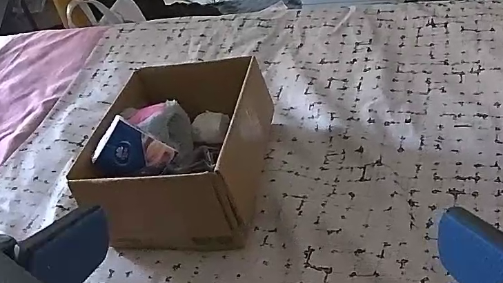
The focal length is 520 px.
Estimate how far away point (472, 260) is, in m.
0.106
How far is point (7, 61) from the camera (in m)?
0.943
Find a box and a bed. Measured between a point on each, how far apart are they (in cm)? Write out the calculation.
Box: pixel (174, 203), depth ≈ 44.0 cm
Bed: pixel (464, 3), depth ≈ 73.3 cm
Offset in the image plane ≈ 44.1 cm
Depth offset = 73.3 − 44.0 = 29.3 cm
Straight-line distance = √(offset in the image plane² + depth offset²) = √(44.1² + 29.3²) = 52.9 cm
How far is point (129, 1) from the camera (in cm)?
149.1
